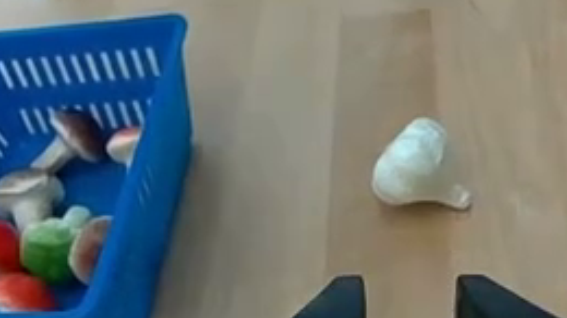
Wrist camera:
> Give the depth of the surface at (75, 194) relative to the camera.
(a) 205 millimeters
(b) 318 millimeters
b
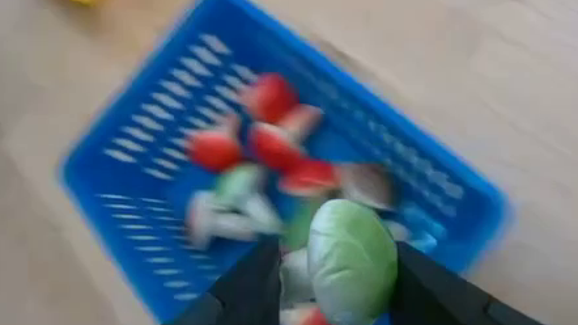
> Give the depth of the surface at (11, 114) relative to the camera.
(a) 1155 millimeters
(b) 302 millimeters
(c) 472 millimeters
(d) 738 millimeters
b
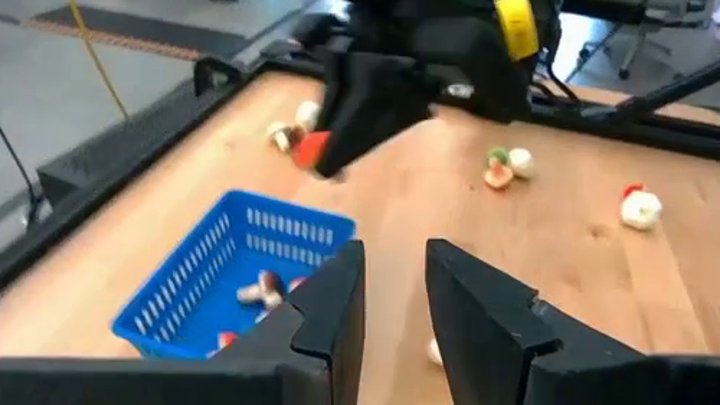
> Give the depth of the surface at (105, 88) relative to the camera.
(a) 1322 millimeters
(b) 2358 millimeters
b
